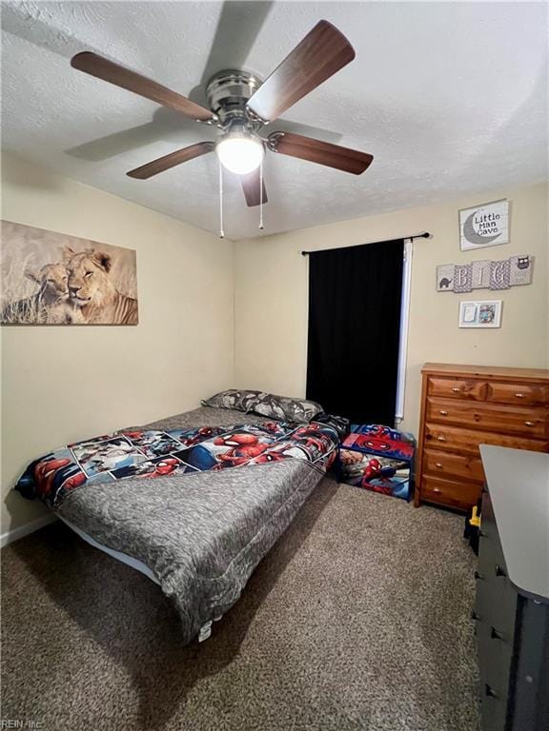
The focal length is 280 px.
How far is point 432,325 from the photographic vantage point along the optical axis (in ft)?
8.32

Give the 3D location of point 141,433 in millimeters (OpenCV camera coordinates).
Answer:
(-1122, 575, 2373)

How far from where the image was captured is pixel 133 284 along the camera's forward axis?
2.51 m

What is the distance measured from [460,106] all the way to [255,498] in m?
2.22

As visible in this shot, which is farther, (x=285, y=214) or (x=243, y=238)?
(x=243, y=238)

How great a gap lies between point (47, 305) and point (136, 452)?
1.23 m

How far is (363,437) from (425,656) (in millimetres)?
1569

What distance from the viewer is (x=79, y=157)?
183 centimetres

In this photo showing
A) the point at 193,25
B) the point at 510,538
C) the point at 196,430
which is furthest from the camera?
the point at 196,430

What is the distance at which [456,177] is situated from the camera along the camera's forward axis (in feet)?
6.58

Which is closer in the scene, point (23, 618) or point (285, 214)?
point (23, 618)

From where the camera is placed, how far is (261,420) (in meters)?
2.85

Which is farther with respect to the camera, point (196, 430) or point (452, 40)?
point (196, 430)

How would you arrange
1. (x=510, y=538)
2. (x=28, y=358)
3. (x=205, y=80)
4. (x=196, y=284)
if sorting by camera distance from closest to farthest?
(x=510, y=538)
(x=205, y=80)
(x=28, y=358)
(x=196, y=284)

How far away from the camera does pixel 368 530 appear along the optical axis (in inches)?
79.3

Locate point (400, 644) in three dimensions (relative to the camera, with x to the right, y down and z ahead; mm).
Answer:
(581, 1286, 1293)

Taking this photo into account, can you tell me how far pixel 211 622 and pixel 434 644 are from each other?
1021mm

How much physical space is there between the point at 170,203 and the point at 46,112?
1051 mm

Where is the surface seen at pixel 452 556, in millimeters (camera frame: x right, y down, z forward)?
(1129, 1214, 1787)

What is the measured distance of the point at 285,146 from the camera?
1.35 meters

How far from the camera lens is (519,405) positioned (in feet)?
6.18

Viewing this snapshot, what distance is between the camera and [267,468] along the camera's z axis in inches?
72.0

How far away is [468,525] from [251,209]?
119 inches
